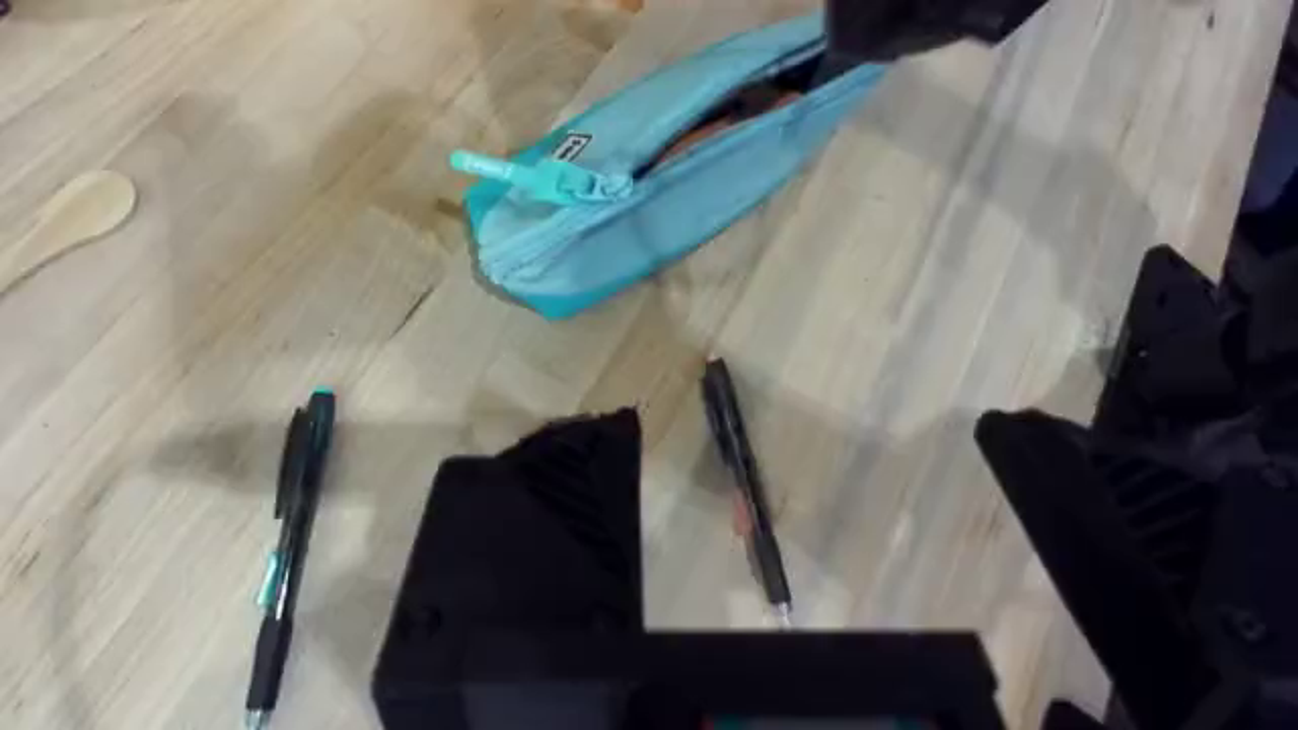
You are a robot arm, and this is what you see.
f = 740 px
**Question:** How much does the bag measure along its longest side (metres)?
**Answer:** approximately 0.213 metres

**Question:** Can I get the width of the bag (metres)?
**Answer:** approximately 0.082 metres

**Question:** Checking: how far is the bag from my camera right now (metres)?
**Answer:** approximately 0.287 metres

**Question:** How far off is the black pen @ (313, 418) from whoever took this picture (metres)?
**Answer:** approximately 0.314 metres

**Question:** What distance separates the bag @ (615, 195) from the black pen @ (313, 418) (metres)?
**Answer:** approximately 0.159 metres

